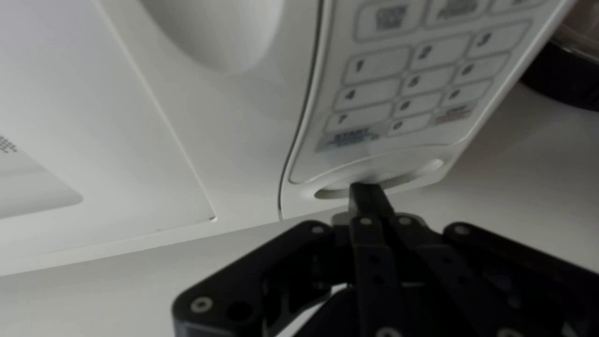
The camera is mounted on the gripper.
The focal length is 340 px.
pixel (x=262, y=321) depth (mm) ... 90
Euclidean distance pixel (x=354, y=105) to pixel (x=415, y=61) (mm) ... 22
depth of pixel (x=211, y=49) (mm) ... 81
